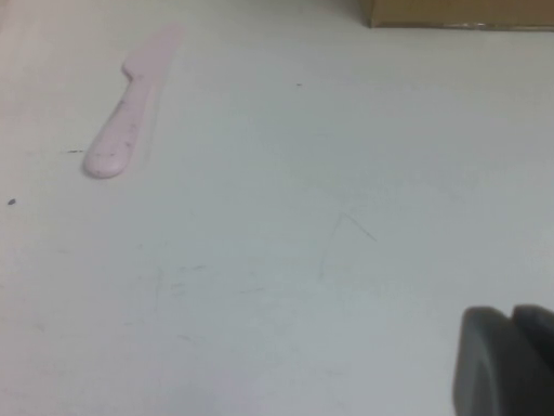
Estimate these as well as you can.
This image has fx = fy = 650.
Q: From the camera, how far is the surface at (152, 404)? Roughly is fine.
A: Approximately 233 millimeters.
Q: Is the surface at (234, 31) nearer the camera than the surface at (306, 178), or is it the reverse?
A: The surface at (306, 178).
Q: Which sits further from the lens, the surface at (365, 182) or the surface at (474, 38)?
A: The surface at (474, 38), I'd say.
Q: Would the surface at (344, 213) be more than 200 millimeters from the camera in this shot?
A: yes
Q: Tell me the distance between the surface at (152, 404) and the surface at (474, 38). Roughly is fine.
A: Estimated: 322 millimeters.
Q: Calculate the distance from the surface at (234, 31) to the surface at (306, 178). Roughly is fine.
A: Approximately 156 millimeters.
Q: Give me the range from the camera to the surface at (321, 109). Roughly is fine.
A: It's about 374 millimeters away.
